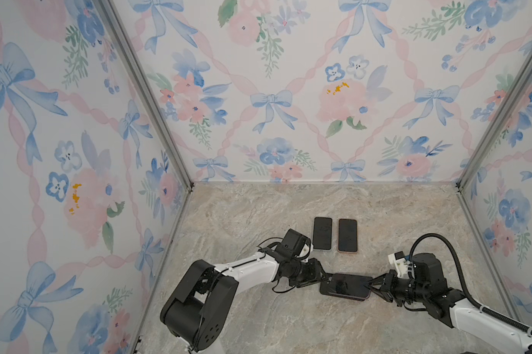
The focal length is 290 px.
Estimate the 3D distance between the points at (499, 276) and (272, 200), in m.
0.890
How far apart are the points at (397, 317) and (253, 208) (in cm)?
65.8
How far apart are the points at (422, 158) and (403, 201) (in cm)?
19.0
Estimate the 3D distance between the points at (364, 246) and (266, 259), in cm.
48.4
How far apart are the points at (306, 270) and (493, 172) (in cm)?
80.5
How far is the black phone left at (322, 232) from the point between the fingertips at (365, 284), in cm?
28.9
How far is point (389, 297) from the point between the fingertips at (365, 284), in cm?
9.4
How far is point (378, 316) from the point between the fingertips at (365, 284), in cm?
12.2
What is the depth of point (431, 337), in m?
0.845
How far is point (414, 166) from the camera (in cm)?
120.8
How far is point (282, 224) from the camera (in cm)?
110.1
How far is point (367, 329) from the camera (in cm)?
85.7
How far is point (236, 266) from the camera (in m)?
0.560
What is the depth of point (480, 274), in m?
0.975
